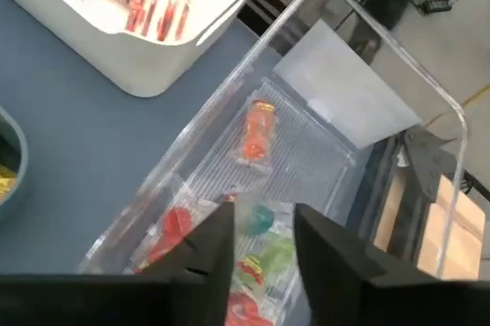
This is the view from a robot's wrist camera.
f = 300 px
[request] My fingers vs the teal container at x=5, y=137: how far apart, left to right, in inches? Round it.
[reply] 5 to the left
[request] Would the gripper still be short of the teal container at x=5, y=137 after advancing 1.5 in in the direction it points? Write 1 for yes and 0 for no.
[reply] 1
